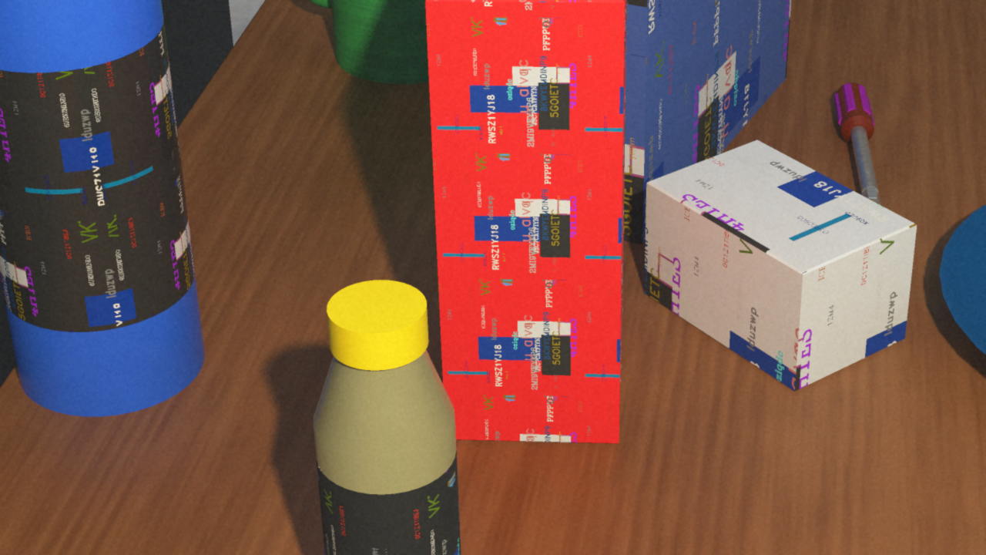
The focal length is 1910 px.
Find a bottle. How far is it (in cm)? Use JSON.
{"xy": [385, 429], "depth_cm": 57.2}
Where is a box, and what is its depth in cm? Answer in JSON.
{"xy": [778, 262], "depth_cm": 73.9}
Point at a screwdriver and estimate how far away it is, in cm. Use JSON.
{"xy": [858, 132], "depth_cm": 92.1}
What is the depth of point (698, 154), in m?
0.90
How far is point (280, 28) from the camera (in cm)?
107.4
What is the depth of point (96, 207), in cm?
70.9
